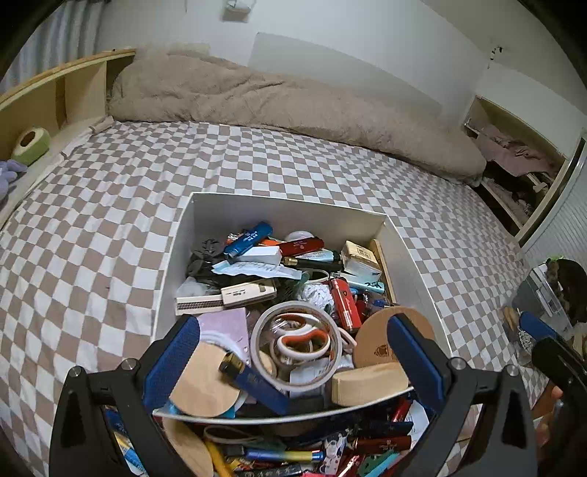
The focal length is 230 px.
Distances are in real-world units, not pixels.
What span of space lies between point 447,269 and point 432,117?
112.9 cm

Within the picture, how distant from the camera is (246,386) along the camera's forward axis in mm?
158

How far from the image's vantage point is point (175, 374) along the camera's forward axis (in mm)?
78

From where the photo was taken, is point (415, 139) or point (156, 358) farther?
point (415, 139)

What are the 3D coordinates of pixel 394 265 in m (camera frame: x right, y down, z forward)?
(0.162, 0.022, 0.328)

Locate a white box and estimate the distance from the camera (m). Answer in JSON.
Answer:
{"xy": [206, 217], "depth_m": 0.305}

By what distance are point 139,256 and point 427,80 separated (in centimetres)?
155.6

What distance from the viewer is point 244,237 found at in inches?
11.87

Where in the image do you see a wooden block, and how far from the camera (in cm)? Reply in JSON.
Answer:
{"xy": [369, 383], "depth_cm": 15.9}

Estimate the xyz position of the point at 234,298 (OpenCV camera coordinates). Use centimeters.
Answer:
(-5.9, 4.9, 22.6)

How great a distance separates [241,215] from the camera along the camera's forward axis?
31.6 cm

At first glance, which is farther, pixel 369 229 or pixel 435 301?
pixel 435 301

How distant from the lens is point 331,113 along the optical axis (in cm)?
77.5

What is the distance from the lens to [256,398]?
0.162m

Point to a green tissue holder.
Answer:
(31, 145)

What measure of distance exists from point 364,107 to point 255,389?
1027 mm

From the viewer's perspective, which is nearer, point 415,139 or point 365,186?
point 365,186

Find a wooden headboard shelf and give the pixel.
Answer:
(62, 92)

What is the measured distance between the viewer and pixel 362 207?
55.7 cm

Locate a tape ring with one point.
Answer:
(295,343)

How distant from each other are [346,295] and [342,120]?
0.787 metres

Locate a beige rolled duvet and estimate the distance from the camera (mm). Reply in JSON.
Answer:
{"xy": [279, 99], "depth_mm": 740}

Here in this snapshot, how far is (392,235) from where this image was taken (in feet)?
1.107
